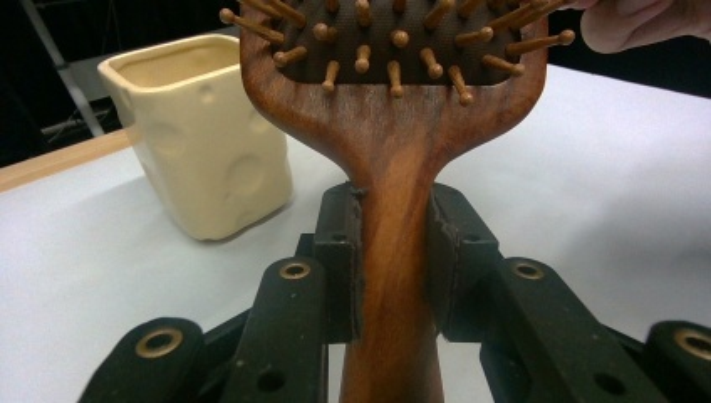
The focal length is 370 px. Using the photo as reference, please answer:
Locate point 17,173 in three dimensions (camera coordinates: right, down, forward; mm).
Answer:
(-337, -28, 360)

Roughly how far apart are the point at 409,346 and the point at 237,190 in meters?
0.179

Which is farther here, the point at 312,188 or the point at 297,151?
the point at 297,151

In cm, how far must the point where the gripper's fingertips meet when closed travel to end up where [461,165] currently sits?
22.0

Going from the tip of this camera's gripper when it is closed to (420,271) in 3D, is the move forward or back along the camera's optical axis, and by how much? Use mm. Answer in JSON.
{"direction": "back", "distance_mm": 29}

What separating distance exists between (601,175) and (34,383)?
39.3 cm

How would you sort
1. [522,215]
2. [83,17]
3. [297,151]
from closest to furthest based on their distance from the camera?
[522,215], [297,151], [83,17]

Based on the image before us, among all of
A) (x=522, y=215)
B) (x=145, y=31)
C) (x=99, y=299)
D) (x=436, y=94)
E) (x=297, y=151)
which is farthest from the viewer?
(x=145, y=31)

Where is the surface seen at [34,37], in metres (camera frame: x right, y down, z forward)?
(-1.093, -0.558, 1.232)

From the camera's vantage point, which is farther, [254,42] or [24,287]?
[24,287]

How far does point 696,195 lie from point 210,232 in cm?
35.2

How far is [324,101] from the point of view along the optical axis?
0.079 m

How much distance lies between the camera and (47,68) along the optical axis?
1.289 meters

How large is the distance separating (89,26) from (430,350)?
1.767 metres

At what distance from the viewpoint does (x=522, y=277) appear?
0.065 m

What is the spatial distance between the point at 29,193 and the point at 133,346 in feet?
1.164

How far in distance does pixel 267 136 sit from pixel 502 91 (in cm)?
17.3

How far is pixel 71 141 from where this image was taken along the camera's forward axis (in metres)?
1.540

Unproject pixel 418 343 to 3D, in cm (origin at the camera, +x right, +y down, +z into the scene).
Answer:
(1.4, 3.2, 8.3)

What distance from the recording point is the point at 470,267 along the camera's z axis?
0.069 meters

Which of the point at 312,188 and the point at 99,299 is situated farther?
the point at 312,188

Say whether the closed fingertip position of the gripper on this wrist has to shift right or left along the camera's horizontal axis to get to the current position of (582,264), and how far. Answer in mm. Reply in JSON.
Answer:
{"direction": "right", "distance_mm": 132}

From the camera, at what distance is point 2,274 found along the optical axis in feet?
0.777

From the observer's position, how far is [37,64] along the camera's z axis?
4.151 ft

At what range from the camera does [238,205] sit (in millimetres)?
239

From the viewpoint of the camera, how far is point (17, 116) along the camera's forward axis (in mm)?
1295

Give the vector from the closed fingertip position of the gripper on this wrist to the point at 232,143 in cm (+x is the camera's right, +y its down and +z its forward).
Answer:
(-8.2, -4.2, 10.1)
